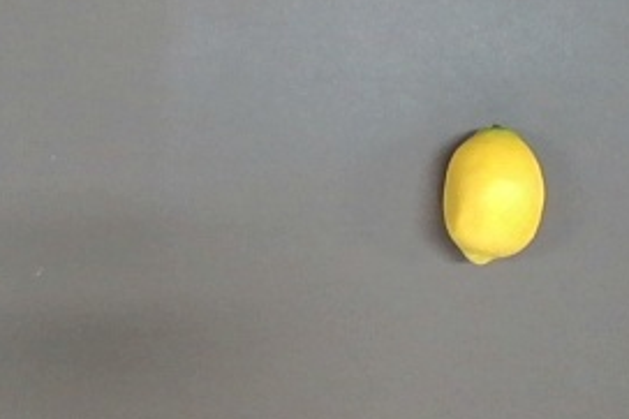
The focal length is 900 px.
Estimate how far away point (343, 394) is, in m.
0.638
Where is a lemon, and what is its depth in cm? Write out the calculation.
Position in the image: (496, 184)
Edges: (494, 128), (494, 258)
Size in pixels = 258 - 128 = 130 px
True size ~ 8.5 cm
Depth = focal length * true size / size in pixels = 900 * 8.5 / 130 = 58.8 cm
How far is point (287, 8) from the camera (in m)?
0.625
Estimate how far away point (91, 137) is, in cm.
63.1
